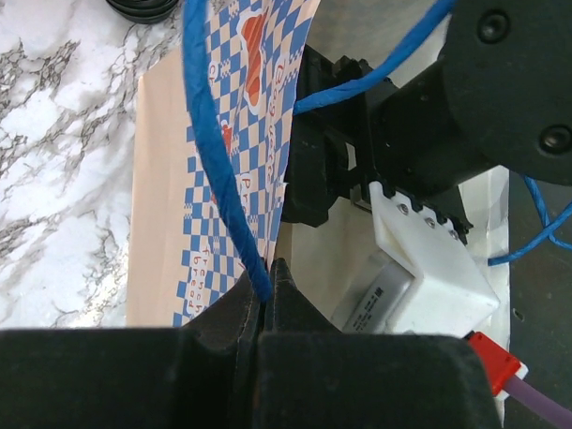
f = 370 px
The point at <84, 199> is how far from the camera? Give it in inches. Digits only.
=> 15.6
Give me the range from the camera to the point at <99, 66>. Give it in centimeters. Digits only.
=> 41.6
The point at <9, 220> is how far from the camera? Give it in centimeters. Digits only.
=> 37.5
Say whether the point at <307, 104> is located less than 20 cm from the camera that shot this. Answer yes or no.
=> Yes.
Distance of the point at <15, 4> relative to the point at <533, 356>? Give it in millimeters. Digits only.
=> 791
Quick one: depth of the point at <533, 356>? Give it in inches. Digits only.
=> 20.4
